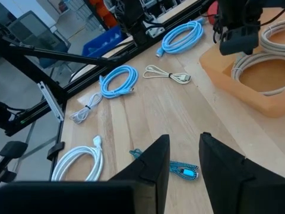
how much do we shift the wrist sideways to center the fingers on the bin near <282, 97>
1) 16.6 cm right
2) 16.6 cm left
1) 16.6 cm right
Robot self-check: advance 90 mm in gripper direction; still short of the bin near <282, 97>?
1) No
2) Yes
2) Yes
